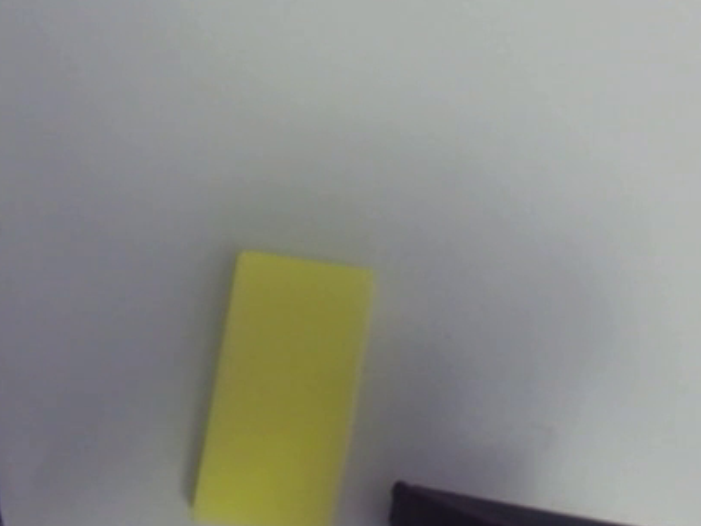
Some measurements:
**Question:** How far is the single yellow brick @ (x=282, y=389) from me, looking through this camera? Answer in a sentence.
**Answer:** It's 0.115 m away.

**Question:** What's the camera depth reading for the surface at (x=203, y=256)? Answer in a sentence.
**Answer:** That's 0.123 m.

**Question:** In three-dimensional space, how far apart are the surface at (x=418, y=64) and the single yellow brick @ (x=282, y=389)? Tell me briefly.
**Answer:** Somewhere around 0.058 m.

